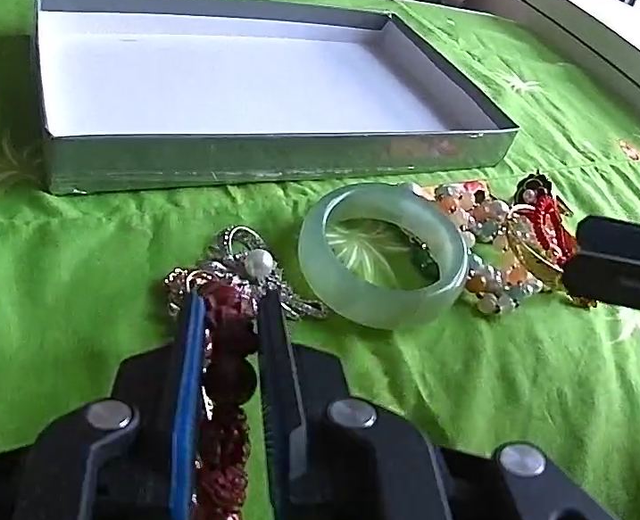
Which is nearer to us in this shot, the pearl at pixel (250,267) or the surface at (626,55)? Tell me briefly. The pearl at pixel (250,267), it seems.
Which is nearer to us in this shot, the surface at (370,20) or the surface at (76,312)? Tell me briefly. The surface at (76,312), it seems.
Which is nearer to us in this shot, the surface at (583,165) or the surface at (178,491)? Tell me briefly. The surface at (178,491), it seems.
